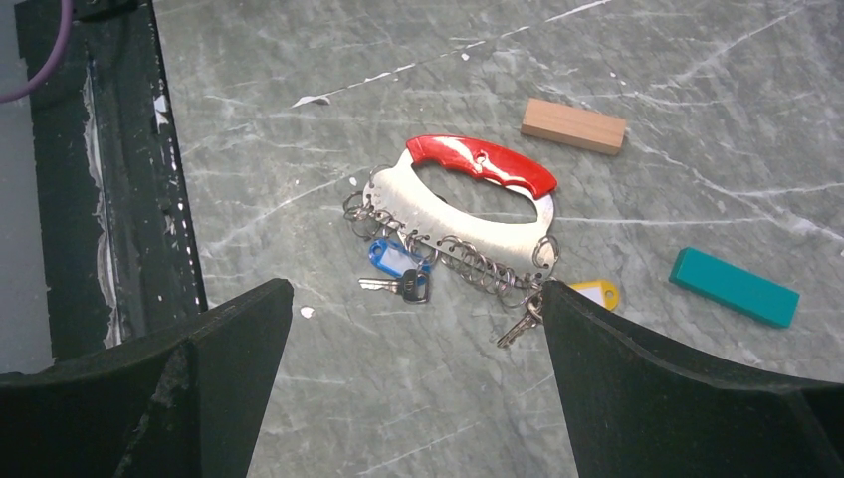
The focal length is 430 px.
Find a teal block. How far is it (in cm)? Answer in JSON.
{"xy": [742, 291], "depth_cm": 28.7}
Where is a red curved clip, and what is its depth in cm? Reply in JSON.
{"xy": [485, 159], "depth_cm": 32.8}
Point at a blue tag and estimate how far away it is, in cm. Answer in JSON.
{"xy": [391, 258], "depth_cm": 32.2}
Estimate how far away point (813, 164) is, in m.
0.32
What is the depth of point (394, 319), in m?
0.31
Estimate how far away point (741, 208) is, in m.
0.31
